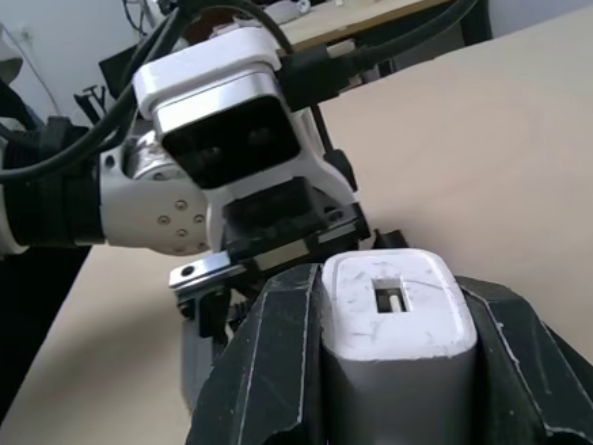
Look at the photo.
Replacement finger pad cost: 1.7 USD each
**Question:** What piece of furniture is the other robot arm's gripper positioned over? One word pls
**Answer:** Table

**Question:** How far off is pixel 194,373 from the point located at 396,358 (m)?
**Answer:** 0.123 m

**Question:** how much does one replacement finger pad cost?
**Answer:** One replacement finger pad costs 1.7 USD.

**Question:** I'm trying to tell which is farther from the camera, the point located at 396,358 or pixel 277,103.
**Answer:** Pixel 277,103

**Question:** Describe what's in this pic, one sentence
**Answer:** A wrist-camera view of dark gripper fingers around a white-topped object with a small square hole, with another white and black robot arm and its cables over a pale beige table.

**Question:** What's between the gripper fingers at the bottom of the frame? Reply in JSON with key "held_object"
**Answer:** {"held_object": "white-topped object with a small square hole"}

